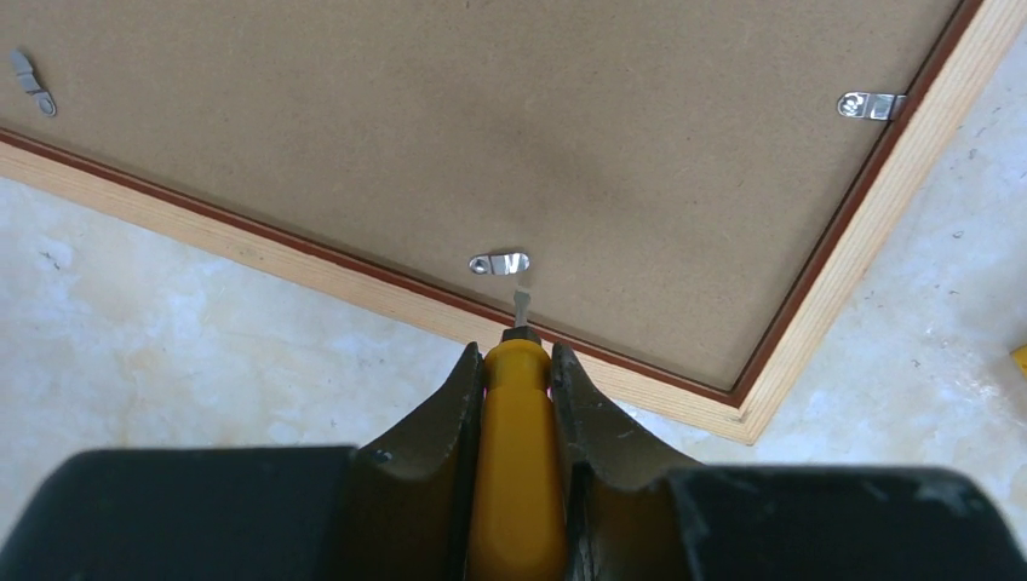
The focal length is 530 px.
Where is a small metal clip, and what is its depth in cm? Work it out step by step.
Pixel: (865, 105)
Edges: (837, 104), (901, 108)
Apparent size = √((901 − 837)² + (108 − 104)²) = 64 px
Real size ≈ 2.0 cm
Depth = focal length × real size ÷ apparent size = 530 × 2.0 ÷ 64 = 16.6 cm
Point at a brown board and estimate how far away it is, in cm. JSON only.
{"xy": [610, 136], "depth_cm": 18.2}
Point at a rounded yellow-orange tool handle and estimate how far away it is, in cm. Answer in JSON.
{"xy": [518, 538], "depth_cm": 7.7}
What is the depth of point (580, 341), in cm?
20.7
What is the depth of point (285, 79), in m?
0.19
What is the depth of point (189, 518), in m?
0.03
